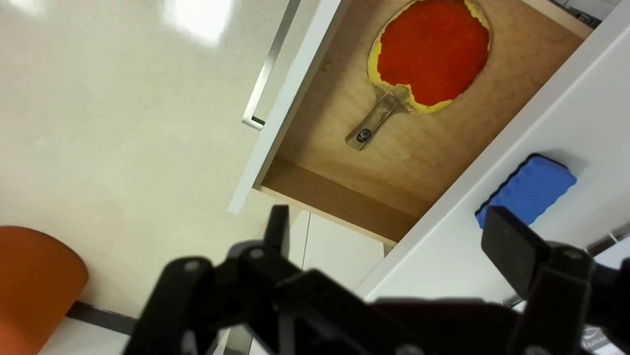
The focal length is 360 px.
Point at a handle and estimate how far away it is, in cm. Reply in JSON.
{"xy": [371, 124], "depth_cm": 55.9}
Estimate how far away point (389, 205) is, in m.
0.667
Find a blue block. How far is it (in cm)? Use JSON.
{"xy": [531, 189], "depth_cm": 40.1}
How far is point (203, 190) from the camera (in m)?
1.433
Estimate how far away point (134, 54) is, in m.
1.111
